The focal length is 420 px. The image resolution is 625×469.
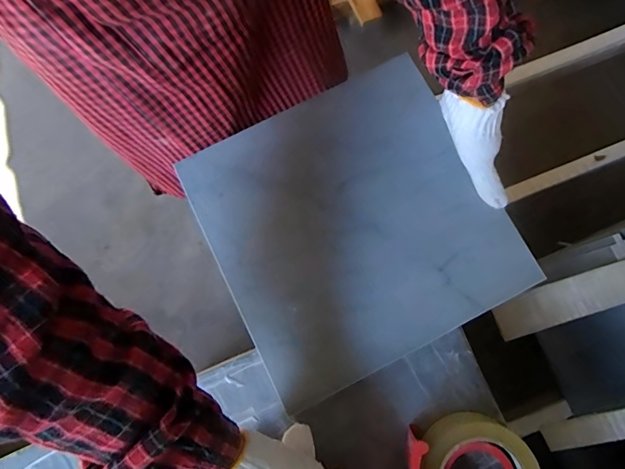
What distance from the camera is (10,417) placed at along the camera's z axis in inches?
8.98

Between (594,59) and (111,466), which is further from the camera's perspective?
(594,59)

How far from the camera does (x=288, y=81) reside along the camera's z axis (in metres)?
0.659

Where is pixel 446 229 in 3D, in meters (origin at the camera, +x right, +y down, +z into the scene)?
(0.146, -0.006, 0.442)

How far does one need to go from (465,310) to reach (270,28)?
1.415ft

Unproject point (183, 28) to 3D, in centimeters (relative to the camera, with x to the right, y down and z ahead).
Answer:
(-13.3, -21.4, 44.6)

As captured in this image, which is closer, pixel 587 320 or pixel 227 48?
pixel 227 48

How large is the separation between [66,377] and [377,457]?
0.302m

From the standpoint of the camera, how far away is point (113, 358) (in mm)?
266

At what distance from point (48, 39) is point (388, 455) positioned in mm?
522

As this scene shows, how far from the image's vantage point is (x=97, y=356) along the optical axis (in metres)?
0.259

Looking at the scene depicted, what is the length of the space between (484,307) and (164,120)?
0.447 m

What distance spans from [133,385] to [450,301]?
11.82 inches

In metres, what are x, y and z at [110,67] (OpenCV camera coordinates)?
(-0.206, -0.172, 0.448)

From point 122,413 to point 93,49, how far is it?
0.339 metres

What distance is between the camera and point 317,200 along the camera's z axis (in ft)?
1.528

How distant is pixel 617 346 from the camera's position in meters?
0.610

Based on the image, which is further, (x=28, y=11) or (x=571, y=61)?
(x=571, y=61)

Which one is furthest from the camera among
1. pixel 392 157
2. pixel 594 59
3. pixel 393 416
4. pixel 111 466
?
pixel 594 59

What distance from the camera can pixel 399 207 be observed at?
45.5 centimetres

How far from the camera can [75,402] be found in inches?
9.65

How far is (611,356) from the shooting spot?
2.088ft

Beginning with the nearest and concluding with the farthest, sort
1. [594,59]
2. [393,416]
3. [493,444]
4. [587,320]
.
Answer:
[493,444], [393,416], [587,320], [594,59]
